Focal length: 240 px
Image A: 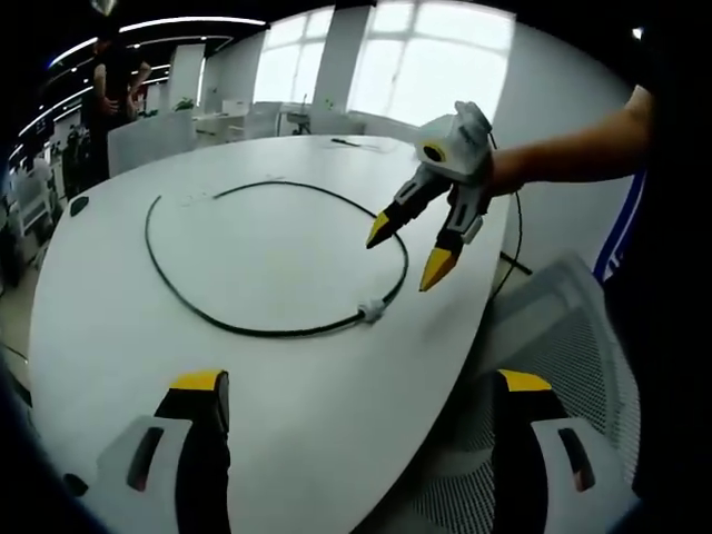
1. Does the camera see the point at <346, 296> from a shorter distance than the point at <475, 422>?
No.
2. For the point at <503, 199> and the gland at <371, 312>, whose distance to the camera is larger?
The point at <503, 199>.
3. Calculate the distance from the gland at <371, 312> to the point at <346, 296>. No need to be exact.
About 45 millimeters.
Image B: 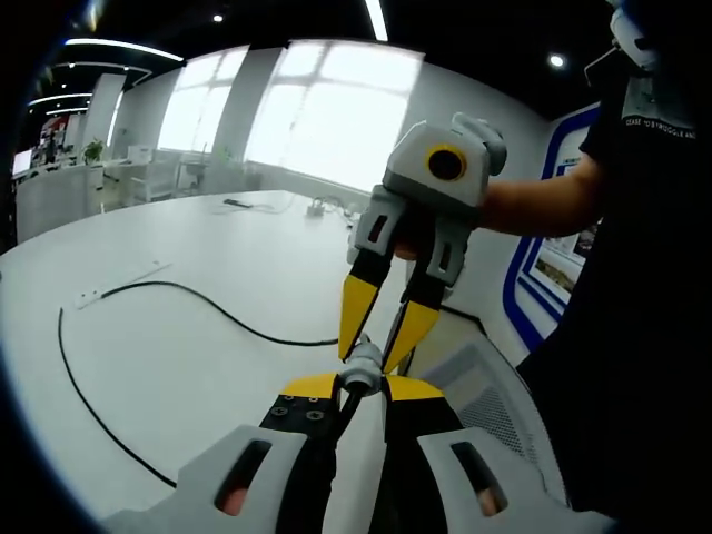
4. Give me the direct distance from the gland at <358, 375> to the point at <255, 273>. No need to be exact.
About 536 millimeters.
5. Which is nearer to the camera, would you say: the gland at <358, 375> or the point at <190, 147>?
The gland at <358, 375>.
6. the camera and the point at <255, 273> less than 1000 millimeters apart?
Yes.
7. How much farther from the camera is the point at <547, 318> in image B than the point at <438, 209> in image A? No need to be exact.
655 millimeters.
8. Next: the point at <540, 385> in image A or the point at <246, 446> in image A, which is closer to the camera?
The point at <540, 385> in image A.
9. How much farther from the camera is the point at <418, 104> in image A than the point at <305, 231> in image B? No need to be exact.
1056 millimeters.
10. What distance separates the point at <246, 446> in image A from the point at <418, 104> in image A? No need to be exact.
About 2885 millimeters.
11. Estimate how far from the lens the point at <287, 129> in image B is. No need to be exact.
About 2368 millimeters.
